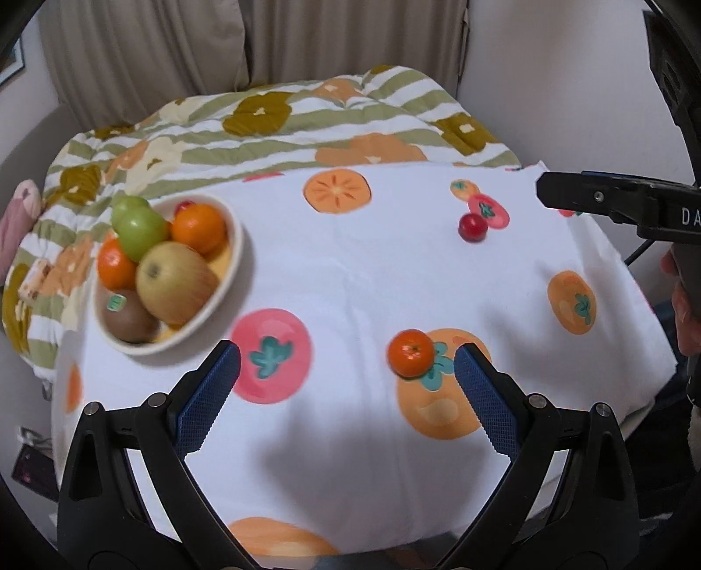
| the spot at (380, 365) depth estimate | 21 centimetres |
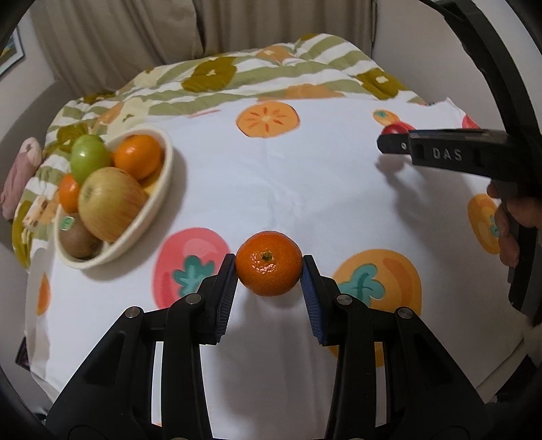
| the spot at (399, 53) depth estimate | 72 centimetres |
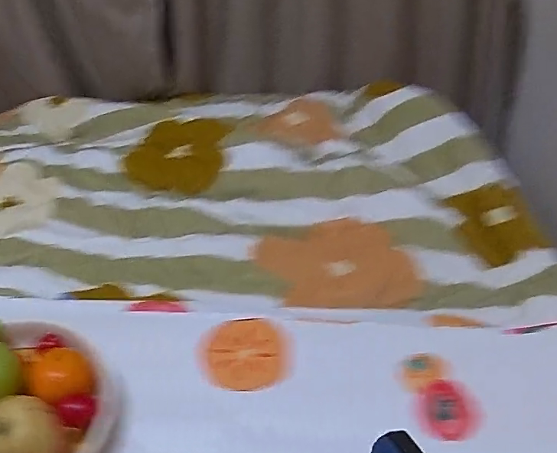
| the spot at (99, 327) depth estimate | 44 centimetres |
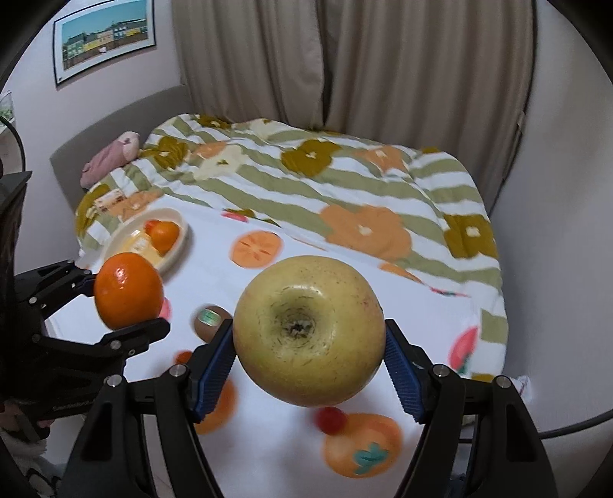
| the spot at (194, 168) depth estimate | 94 centimetres |
